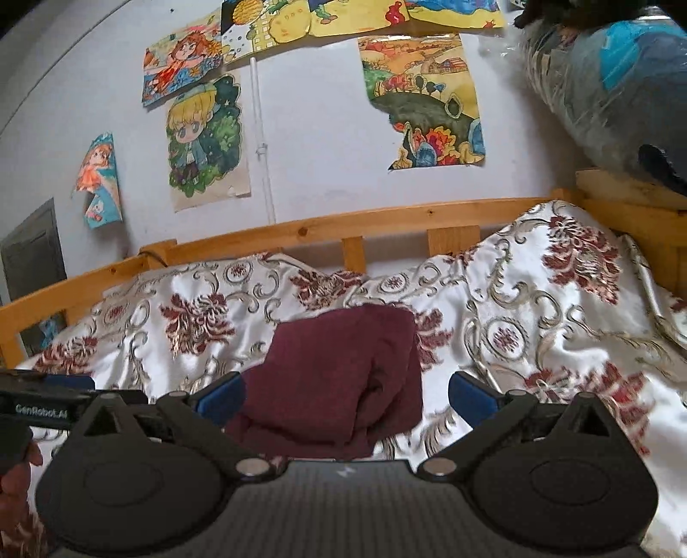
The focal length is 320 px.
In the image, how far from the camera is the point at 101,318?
1.601 ft

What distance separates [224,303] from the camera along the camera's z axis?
590mm

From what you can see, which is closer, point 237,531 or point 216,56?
point 237,531

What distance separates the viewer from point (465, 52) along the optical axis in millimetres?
567

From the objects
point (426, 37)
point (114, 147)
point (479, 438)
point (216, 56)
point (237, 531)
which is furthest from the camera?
point (114, 147)

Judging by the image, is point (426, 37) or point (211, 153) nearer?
point (426, 37)

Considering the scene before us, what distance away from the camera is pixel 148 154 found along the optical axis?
0.75m

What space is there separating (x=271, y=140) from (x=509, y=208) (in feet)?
1.90

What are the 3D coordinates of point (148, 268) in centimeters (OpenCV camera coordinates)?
(-54.3, -8.3, 74.3)

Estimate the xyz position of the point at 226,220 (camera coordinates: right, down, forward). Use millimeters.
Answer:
(-319, -205, 780)

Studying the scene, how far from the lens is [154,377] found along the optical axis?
415 millimetres

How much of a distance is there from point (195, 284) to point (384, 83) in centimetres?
62.0

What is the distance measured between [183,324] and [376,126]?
59.2 cm

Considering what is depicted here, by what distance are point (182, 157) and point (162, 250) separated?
0.880 ft

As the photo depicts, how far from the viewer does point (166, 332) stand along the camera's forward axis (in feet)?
1.58

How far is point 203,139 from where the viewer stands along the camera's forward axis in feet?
2.36

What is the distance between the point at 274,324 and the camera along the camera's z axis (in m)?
0.57

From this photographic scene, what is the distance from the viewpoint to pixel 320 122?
0.68 metres

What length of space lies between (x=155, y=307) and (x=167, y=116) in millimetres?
607

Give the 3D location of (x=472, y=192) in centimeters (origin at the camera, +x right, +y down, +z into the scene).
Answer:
(29.3, -25.0, 67.8)

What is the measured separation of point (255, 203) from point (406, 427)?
0.66 meters

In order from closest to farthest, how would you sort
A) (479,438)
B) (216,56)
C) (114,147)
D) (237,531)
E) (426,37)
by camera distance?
(237,531) < (479,438) < (426,37) < (216,56) < (114,147)

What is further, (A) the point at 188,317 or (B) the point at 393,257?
(B) the point at 393,257
